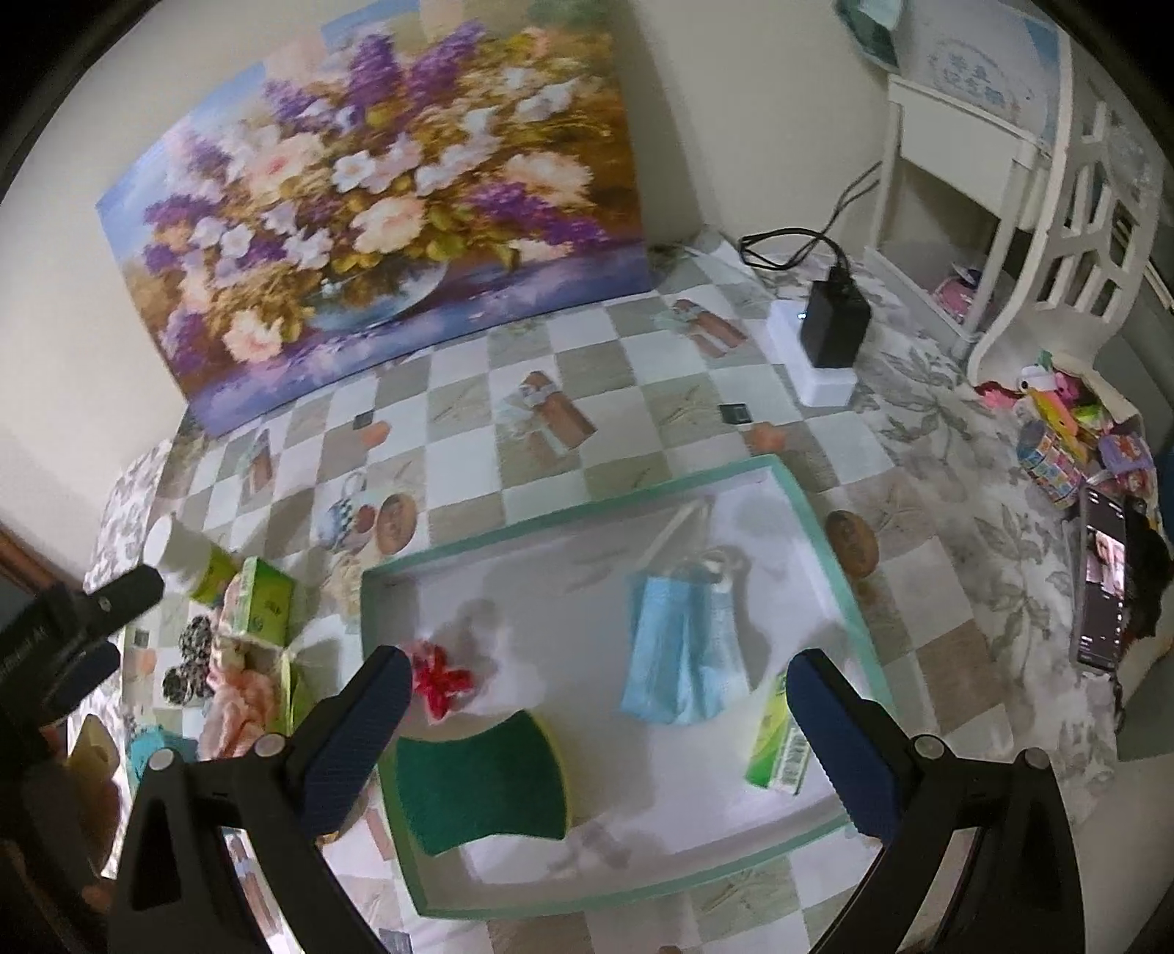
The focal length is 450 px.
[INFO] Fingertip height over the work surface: 145 mm
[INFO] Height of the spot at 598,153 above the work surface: 154 mm
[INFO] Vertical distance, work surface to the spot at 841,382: 23 mm
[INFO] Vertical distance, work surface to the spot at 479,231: 101 mm
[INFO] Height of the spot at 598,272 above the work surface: 30 mm
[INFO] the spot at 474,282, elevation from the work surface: 51 mm
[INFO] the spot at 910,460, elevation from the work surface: 0 mm
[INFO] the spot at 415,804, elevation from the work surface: 33 mm
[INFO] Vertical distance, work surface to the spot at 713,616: 20 mm
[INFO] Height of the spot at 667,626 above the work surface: 35 mm
